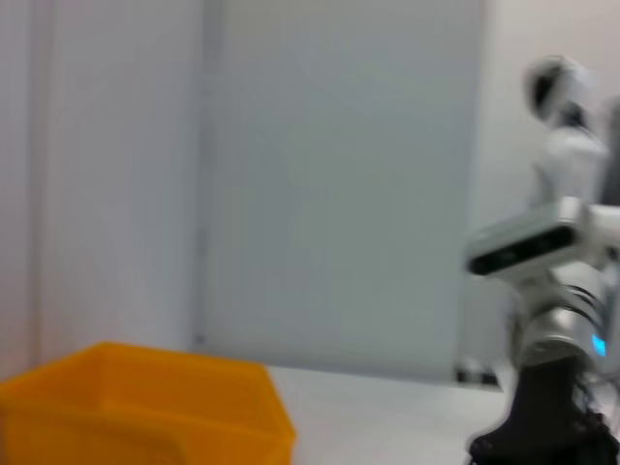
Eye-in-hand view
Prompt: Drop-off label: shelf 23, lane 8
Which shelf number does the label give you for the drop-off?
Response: Shelf 23

Prompt: i need the depth for the surface at (381, 237)
Use cm. Just the number.
Response: 85.1

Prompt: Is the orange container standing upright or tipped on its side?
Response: Upright

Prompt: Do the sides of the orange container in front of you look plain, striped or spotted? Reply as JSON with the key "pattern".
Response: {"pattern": "plain"}

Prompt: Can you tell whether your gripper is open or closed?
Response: No, its fingers aren't clearly visible

